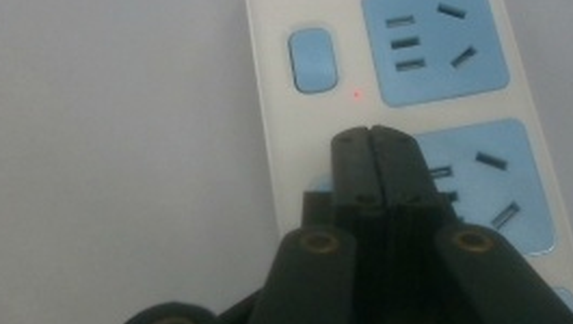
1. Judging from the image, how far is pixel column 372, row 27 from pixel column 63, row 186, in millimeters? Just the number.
108
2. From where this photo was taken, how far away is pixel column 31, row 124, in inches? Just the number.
6.3
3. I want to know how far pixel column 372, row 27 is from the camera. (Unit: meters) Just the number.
0.123
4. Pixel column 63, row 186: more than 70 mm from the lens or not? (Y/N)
Y
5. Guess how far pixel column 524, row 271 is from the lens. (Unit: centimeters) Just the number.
6.2
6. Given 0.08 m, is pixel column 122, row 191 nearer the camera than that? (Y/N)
N
